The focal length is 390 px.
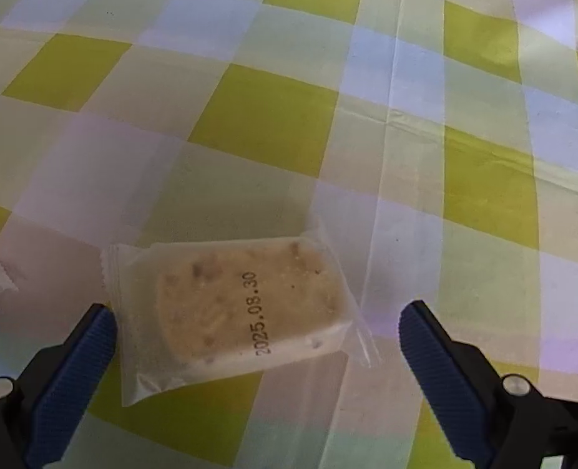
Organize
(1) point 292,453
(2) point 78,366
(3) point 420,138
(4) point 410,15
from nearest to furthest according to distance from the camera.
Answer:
1. (2) point 78,366
2. (1) point 292,453
3. (3) point 420,138
4. (4) point 410,15

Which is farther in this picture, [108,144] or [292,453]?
[108,144]

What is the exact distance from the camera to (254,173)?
15.0 centimetres

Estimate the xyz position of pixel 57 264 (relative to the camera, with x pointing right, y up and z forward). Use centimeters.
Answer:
(-8.3, -1.2, 12.0)

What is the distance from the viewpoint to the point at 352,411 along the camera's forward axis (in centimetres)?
11.5

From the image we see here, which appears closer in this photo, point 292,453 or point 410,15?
point 292,453

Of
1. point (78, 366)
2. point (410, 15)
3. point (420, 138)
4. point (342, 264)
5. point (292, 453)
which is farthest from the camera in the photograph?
point (410, 15)

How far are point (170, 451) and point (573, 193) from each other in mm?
220

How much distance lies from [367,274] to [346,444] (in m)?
0.06

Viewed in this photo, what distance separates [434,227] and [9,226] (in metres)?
0.17

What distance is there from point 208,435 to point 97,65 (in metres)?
0.17

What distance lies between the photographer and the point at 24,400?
2.51 inches

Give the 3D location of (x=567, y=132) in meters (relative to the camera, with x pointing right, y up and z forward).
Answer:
(0.169, 0.057, 0.181)

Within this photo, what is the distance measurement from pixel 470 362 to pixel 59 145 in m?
0.17

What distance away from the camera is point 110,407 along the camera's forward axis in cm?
10.4

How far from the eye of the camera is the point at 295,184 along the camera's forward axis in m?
0.15

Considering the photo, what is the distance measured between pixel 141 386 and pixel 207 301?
34 millimetres

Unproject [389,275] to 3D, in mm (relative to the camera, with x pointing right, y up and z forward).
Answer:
(37, -15, 139)

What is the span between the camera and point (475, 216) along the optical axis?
0.513 feet

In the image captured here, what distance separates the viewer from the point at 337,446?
0.11m

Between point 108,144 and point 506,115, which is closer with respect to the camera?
point 108,144

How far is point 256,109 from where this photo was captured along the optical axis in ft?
0.54

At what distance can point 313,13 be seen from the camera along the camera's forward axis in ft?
0.64
